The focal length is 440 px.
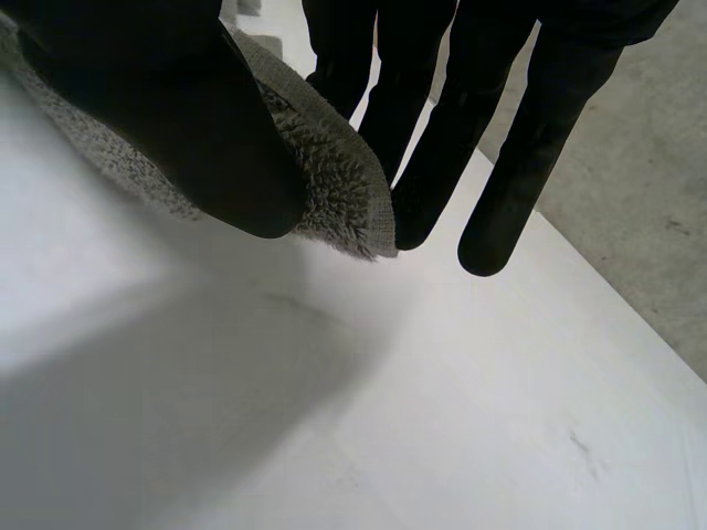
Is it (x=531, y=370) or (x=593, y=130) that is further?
(x=593, y=130)

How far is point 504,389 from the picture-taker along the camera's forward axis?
0.911 ft

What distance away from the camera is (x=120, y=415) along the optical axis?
0.140 metres

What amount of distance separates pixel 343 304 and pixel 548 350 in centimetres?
20.5

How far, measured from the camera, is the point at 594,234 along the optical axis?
1.963ft

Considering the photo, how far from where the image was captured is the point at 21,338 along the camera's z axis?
0.451ft

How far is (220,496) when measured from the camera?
0.466 feet

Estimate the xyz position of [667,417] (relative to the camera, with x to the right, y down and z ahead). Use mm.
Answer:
(303, 149, 410)

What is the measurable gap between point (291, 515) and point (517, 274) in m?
0.327

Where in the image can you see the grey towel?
[322, 167]

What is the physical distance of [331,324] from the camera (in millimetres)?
224

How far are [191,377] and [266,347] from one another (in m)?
0.037

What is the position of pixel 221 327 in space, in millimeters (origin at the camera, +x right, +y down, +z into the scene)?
(-54, 28, 183)

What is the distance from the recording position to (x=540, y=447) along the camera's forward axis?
26.1 cm

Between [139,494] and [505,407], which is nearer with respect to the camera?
[139,494]

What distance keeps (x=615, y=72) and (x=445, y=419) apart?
1.712ft

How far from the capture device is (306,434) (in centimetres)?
17.5

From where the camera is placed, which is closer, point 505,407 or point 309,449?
point 309,449
